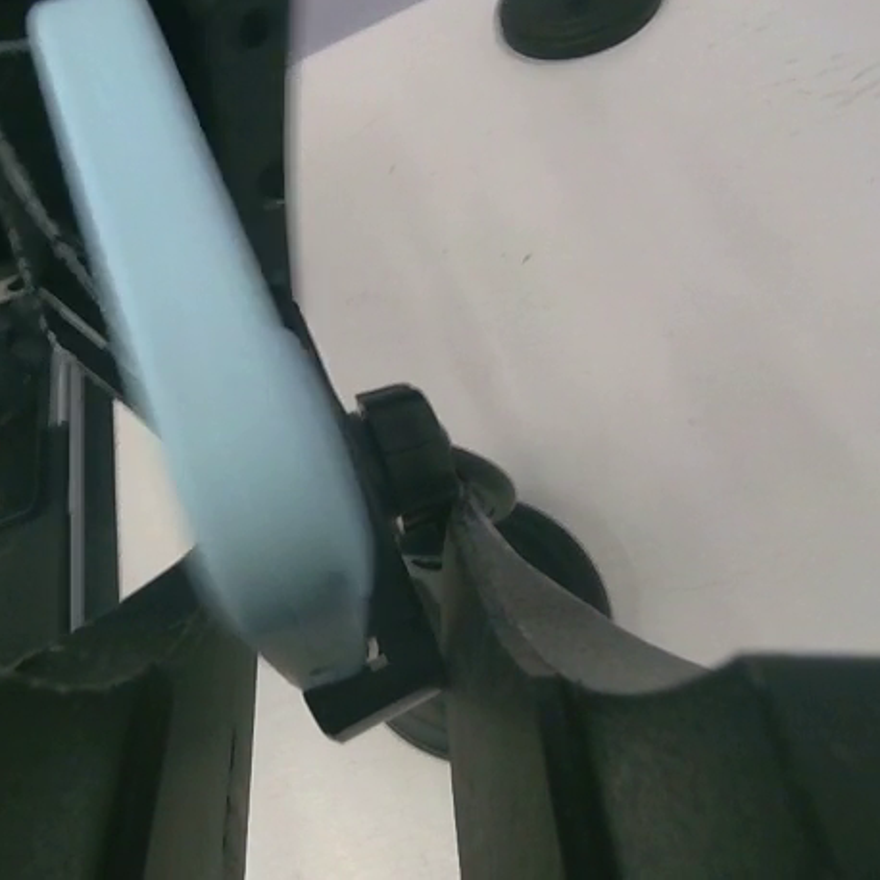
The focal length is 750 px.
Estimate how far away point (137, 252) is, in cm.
8.3
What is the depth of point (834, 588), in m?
0.290
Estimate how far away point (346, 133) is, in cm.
53.6
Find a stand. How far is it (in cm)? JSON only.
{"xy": [567, 6], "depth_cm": 50.0}
